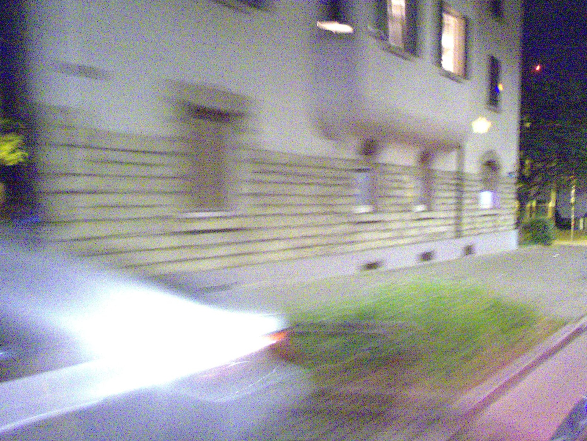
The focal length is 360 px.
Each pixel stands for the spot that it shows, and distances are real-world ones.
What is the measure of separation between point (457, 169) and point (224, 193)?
7.83 m

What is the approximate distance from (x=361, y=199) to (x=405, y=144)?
180cm

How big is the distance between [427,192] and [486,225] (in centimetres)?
378

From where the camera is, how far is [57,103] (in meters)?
4.59

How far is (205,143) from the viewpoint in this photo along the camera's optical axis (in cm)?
608

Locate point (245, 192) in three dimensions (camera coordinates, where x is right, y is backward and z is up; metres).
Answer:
(-0.83, -6.33, 0.48)

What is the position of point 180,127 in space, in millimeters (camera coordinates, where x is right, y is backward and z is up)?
(-1791, -5834, 1429)

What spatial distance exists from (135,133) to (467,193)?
398 inches

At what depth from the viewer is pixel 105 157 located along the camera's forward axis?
4.92 metres

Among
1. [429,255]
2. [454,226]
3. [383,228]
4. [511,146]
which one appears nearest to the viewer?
[383,228]

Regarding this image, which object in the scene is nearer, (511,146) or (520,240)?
(511,146)

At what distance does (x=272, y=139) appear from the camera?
667 cm

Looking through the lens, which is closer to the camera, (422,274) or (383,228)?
(422,274)

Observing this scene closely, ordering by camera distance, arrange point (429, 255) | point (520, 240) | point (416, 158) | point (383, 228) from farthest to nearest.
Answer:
point (520, 240)
point (429, 255)
point (416, 158)
point (383, 228)

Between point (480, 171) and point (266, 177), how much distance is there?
8.71 m

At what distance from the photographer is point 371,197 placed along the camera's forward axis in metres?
8.95

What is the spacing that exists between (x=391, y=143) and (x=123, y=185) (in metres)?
6.09

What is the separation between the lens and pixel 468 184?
37.9 feet

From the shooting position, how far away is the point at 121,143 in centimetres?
505

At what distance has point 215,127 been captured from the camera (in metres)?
6.21

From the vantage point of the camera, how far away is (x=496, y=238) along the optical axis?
508 inches

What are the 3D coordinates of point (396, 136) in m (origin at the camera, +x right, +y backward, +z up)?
(2.46, -8.60, 1.91)

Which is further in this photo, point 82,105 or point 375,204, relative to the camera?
point 375,204
